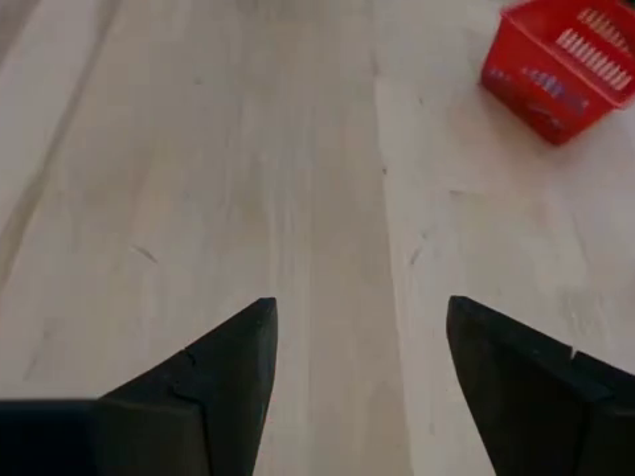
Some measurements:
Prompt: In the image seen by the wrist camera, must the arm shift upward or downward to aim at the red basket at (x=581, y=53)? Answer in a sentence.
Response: Seen from the hand camera, aiming at the red basket calls for a shift up.

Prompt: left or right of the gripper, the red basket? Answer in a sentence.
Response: To grasp the red basket, the jaws have to slide right.

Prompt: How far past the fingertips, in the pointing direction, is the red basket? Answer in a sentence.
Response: Counting only the direction the gripper points, the red basket is ahead of the jaw tips by 319 mm.

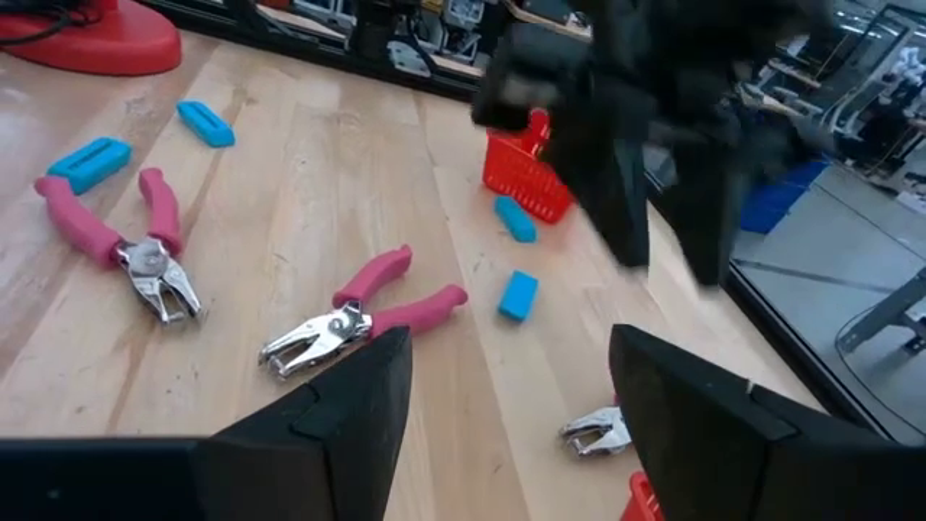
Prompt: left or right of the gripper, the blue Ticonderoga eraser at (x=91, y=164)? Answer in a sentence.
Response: To grasp the blue Ticonderoga eraser at (x=91, y=164), the jaws have to slide left.

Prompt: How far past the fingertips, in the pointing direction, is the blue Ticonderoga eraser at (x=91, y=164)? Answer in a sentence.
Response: Counting only the direction the gripper points, the blue Ticonderoga eraser at (x=91, y=164) is ahead of the jaw tips by 209 mm.

